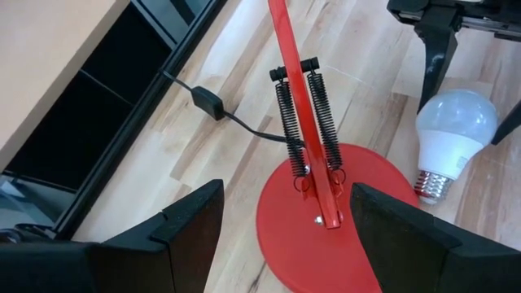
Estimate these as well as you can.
How far back from the lens is the lightbulb, in centimetres? Round it.

21 centimeters.

Find the distance between the spring at x=315, y=80 and the camera. [centimetres] Round it.

17 centimeters.

What would a ruler say the lightbulb is, lengthwise, in centimetres? Round it.

8 centimeters.

